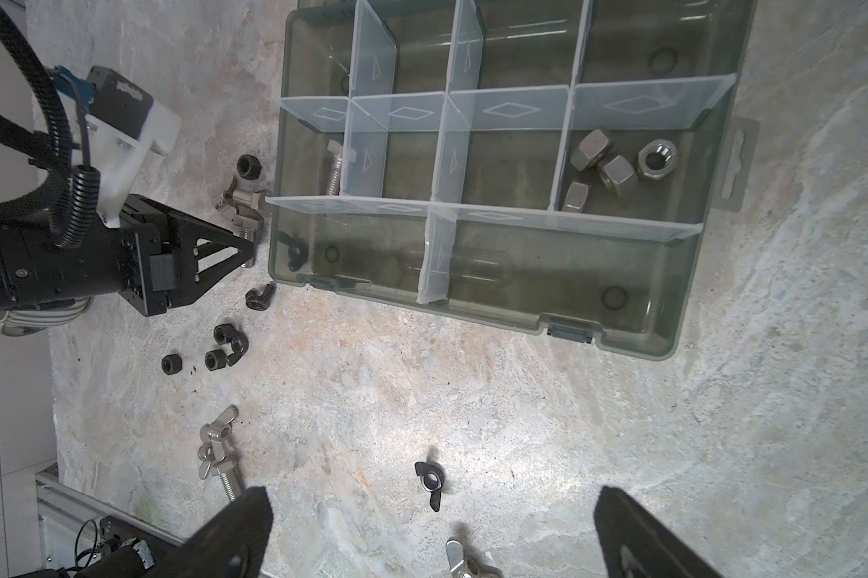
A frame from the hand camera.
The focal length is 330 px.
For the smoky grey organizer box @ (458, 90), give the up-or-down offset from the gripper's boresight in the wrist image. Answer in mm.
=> Up by 113 mm
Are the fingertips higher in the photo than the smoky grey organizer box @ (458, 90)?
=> No
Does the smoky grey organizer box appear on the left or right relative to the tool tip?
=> Right
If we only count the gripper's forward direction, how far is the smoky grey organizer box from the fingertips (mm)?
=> Approximately 198 mm
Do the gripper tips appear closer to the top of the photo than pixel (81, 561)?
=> Yes
